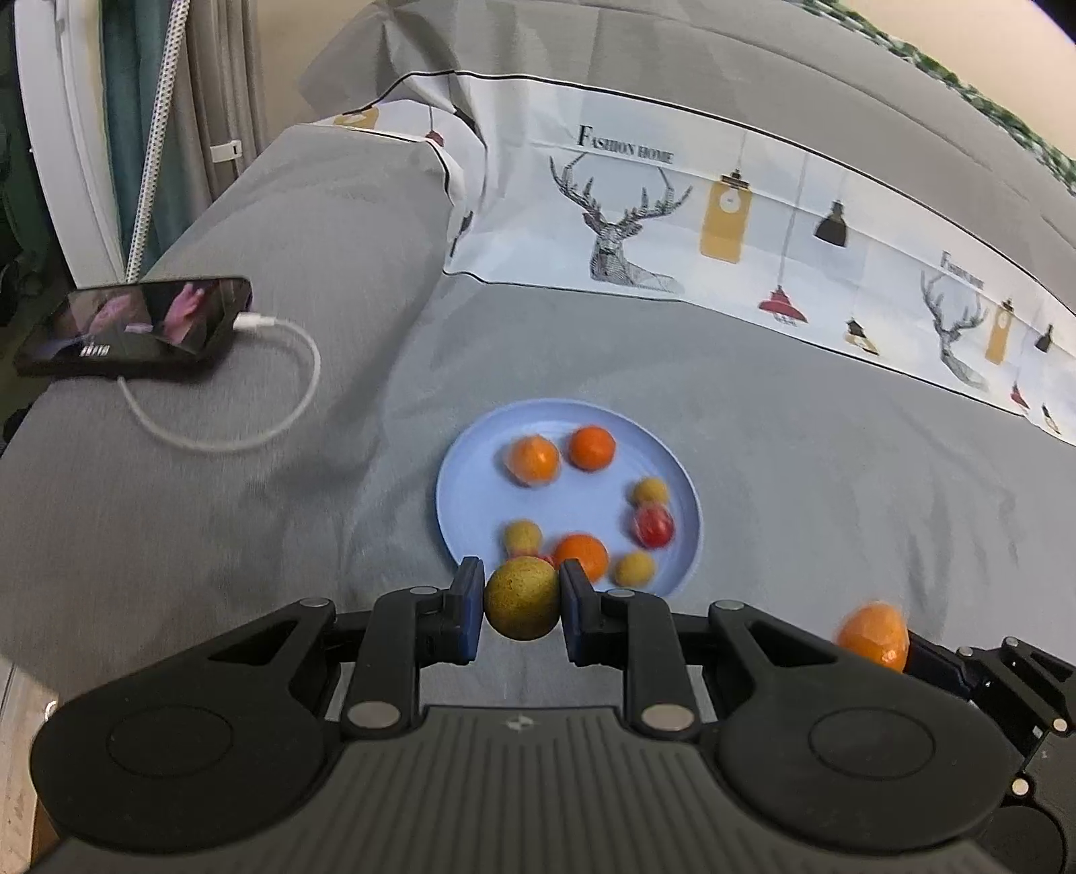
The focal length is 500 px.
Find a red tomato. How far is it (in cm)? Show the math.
Position in the image: (651, 526)
Endpoints: (650, 502), (656, 548)
Size in pixels = √((656 − 650)² + (548 − 502)²) = 46 px
Physical size ≈ 3.4 cm
Distance = focal length × physical size ÷ size in pixels = 500 × 3.4 ÷ 46 = 37.0 cm
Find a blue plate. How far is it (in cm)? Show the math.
Position in the image: (479, 499)
Endpoints: (437, 477), (699, 507)
Size in pixels = √((699 − 437)² + (507 − 477)²) = 264 px
Physical size ≈ 20.0 cm
Distance = focal length × physical size ÷ size in pixels = 500 × 20.0 ÷ 264 = 37.9 cm
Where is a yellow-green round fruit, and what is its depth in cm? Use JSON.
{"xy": [521, 599], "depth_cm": 12.4}
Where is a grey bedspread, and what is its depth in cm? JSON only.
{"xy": [846, 481], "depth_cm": 43.5}
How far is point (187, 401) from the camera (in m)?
0.202
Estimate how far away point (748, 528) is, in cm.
38.6
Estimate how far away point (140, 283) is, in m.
0.228
